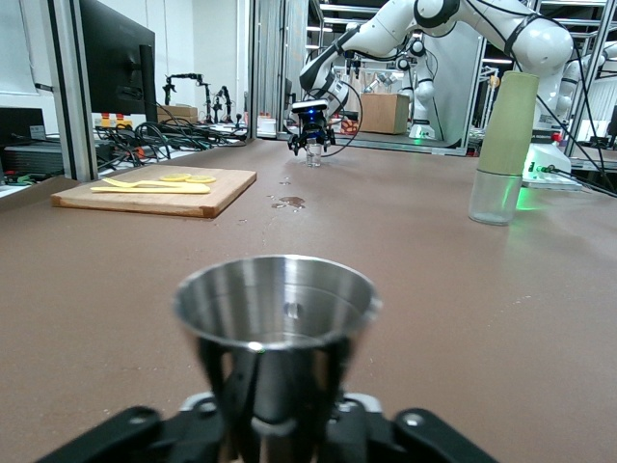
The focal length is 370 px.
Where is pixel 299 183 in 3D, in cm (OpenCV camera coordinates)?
(-2.7, -11.3, 82.2)

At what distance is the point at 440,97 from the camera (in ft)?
9.31

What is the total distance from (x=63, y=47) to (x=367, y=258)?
0.58 metres

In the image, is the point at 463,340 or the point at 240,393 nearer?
the point at 240,393

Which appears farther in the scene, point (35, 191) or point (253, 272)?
point (35, 191)

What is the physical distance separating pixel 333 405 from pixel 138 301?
0.26 metres

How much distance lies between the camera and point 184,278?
1.145 ft

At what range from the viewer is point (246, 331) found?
0.11m

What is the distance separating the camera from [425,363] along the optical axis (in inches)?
9.99

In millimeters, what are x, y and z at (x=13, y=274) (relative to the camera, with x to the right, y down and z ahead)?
(-269, 35, 333)

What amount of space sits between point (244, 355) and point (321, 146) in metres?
1.10

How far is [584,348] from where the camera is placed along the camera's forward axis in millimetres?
282

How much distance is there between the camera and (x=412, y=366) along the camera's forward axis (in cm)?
24.9

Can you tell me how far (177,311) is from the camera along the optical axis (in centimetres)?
8.9

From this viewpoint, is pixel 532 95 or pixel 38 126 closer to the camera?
pixel 532 95

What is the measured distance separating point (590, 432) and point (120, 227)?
495 millimetres

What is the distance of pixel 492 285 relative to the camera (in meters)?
0.38

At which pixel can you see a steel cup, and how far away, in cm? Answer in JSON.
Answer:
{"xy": [276, 311], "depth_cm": 11.1}
